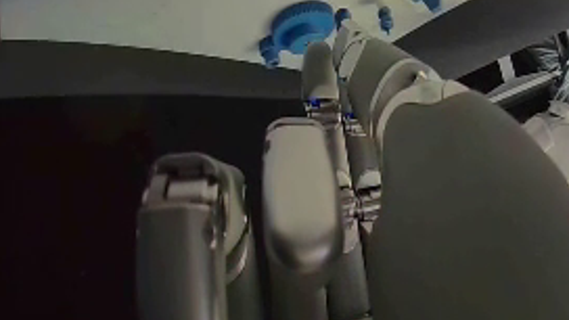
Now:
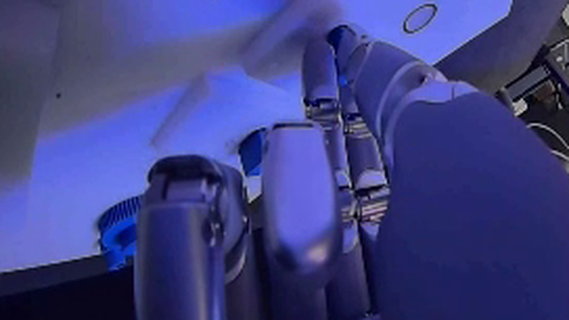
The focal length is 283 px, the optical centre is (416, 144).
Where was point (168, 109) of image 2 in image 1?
out of view
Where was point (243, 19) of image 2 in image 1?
out of view
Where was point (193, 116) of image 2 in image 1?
out of view
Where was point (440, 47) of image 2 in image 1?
out of view
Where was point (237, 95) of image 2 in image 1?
out of view
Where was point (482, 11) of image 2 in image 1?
out of view
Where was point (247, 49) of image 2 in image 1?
out of view
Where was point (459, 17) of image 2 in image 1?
out of view
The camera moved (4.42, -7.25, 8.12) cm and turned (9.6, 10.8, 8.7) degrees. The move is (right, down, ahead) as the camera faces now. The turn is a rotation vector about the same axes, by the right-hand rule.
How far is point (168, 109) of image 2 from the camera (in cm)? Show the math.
Same point in image 1: out of view, so can't triangulate
Estimated depth: about 10.0 cm
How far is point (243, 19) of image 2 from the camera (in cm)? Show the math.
Same point in image 1: out of view, so can't triangulate
Estimated depth: about 9.3 cm
